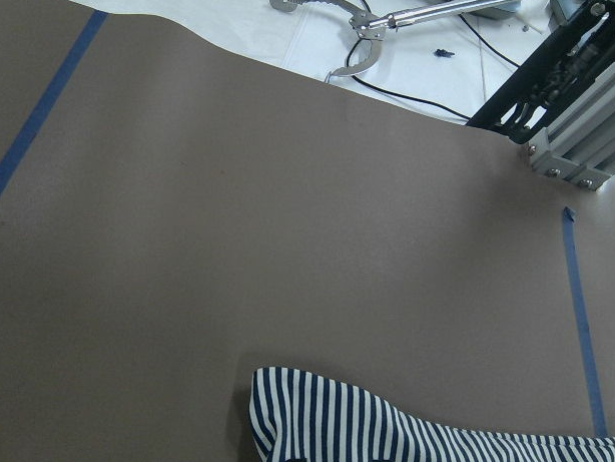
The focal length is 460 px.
Operator: How far is the surface at column 110, row 408 from where the picture was taken? (in cm) Digits only.
Robot: 23.3
Operator: How far is the surface at column 388, row 111 from where the picture was taken? (in cm) Digits only.
Robot: 39.3
Operator: How far is the surface at column 263, row 118 from where the picture was taken? (in cm) Digits only.
Robot: 35.3
